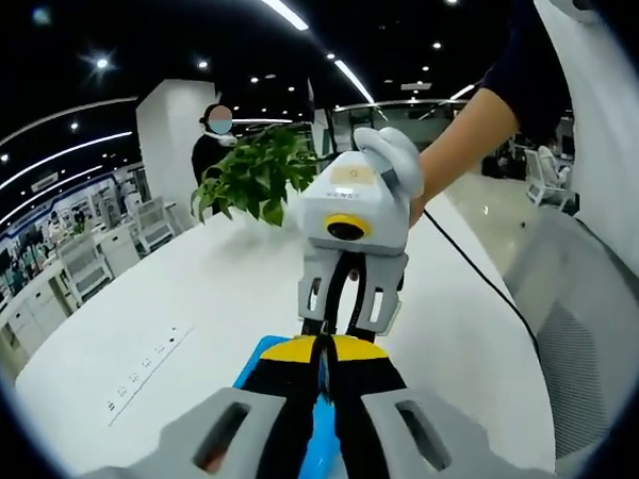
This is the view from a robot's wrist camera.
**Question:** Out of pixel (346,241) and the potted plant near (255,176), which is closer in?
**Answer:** pixel (346,241)

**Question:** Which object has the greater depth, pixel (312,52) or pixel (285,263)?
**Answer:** pixel (312,52)

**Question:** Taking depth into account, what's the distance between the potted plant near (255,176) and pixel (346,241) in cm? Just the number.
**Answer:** 45.2

